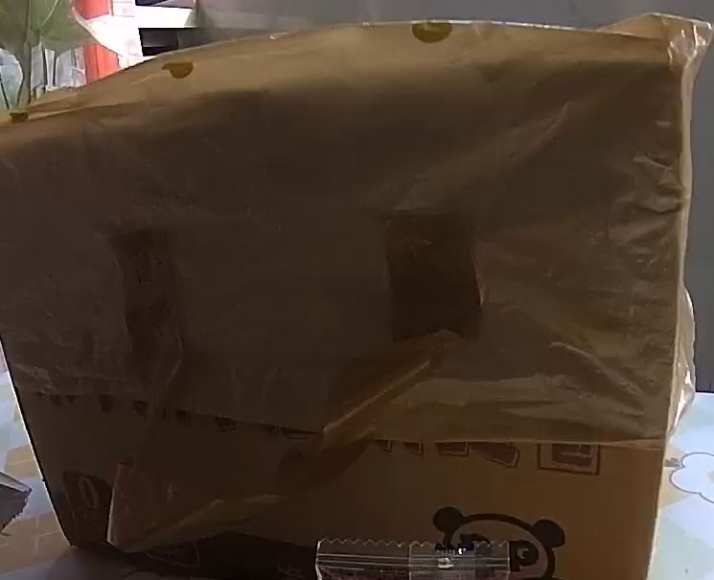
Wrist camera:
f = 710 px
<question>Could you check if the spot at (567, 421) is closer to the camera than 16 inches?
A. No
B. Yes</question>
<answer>B. Yes</answer>
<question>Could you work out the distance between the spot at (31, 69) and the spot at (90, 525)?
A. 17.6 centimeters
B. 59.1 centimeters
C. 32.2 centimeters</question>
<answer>B. 59.1 centimeters</answer>
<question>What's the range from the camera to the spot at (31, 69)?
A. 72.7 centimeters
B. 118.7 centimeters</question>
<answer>A. 72.7 centimeters</answer>
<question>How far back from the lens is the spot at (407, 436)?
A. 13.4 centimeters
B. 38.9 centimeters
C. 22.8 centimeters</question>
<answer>C. 22.8 centimeters</answer>
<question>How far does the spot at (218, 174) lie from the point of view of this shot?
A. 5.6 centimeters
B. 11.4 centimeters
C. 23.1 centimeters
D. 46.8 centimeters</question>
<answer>C. 23.1 centimeters</answer>
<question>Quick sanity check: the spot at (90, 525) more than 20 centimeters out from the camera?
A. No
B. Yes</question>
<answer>B. Yes</answer>
